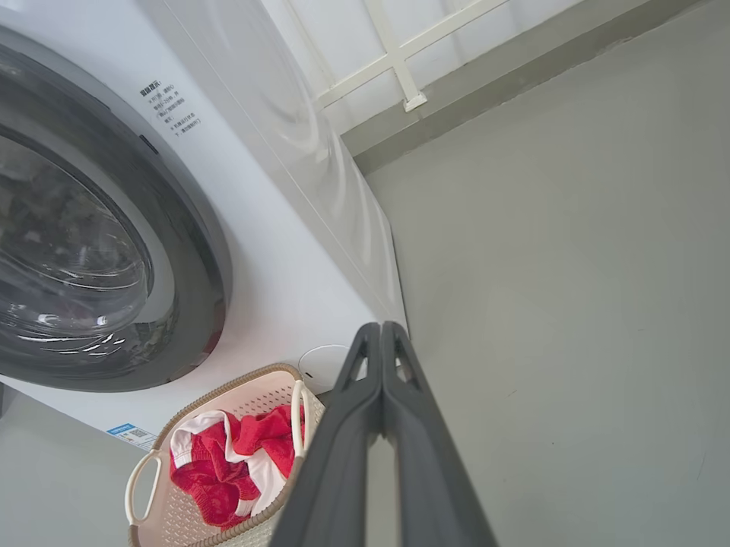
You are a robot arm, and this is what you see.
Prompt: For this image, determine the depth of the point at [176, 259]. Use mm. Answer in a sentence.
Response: From the lens, the point at [176, 259] is about 375 millimetres away.

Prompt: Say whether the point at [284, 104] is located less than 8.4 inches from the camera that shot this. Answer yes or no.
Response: No.

